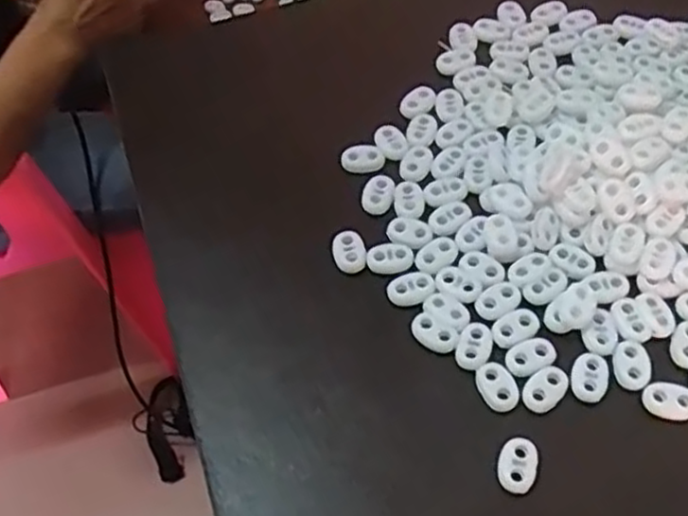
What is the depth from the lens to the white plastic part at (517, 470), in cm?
29.9
